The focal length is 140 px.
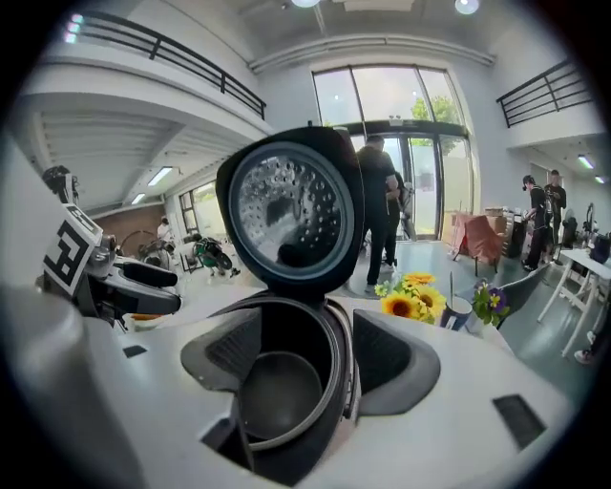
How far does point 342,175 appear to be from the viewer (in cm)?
16.4

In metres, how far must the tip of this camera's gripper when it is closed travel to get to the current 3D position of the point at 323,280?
0.139

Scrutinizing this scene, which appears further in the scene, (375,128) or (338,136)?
(375,128)

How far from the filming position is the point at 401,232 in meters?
2.979

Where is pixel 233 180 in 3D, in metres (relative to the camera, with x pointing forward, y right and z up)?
(0.226, -0.126, 0.106)

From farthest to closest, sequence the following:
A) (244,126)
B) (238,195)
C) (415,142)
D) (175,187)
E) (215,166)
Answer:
(175,187) > (215,166) > (415,142) > (244,126) > (238,195)

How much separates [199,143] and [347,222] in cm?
337.7

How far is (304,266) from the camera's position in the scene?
253 mm

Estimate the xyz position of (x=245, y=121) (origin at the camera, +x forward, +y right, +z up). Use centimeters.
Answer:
(185.9, -97.6, 195.9)

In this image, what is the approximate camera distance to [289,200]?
0.707ft

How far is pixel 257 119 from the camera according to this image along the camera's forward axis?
2.020 metres

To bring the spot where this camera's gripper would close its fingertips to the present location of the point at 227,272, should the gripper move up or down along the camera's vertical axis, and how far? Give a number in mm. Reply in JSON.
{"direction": "down", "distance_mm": 662}

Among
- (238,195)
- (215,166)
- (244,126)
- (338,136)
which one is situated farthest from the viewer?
(215,166)

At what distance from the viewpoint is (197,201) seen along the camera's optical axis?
14.129ft

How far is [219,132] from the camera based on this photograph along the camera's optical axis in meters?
1.603

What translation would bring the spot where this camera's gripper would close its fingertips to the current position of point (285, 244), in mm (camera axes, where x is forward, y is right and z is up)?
(145, -28, 47)

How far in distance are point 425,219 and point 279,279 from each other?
371.5cm

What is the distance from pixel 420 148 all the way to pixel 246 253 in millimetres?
3863

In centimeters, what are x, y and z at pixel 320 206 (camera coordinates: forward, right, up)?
(20.2, 2.1, 5.0)

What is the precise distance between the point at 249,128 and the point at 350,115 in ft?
7.082

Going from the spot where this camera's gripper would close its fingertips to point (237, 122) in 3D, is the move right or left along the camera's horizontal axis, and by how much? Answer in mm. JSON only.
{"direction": "left", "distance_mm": 1027}

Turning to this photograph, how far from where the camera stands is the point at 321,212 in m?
0.205

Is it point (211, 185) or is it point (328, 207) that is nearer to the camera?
point (328, 207)

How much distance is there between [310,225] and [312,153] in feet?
0.339

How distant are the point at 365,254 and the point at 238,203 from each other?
8.691ft

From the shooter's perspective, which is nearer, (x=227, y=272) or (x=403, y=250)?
(x=403, y=250)

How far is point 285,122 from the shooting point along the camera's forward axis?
265.2 centimetres
